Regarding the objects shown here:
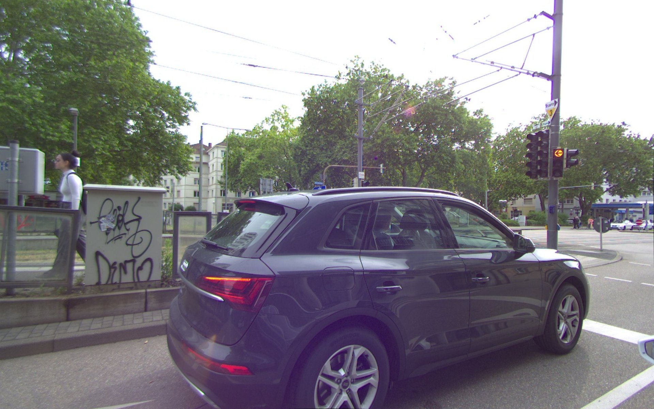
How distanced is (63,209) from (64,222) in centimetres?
80

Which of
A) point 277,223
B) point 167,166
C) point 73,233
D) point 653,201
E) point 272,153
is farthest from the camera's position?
point 653,201

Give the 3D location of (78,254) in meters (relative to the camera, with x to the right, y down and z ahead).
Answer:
(-2.79, 0.51, 3.73)

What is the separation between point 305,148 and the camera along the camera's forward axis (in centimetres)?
4592

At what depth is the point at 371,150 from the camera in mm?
37094

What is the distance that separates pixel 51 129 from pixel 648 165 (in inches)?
3282

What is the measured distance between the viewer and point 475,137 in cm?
4362

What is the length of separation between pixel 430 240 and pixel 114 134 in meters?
32.5

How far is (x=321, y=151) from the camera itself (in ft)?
147

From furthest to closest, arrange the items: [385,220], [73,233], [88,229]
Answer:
[73,233] → [88,229] → [385,220]

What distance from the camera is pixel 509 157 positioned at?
75035 mm

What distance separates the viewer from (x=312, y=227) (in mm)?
2210

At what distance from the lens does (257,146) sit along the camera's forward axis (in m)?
56.9

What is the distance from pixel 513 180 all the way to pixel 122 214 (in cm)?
7966

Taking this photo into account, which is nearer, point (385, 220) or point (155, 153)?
point (385, 220)

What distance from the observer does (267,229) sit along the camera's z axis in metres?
2.09

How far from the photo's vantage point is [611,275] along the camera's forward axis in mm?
7698

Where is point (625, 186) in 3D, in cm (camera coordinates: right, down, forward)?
(5353, -357, 6060)

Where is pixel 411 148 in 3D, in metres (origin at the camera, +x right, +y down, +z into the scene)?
(8.64, -5.86, 35.15)

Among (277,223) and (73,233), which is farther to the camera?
(73,233)

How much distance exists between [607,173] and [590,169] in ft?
14.0

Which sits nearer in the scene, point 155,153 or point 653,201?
point 155,153

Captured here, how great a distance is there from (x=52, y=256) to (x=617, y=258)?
14.0m
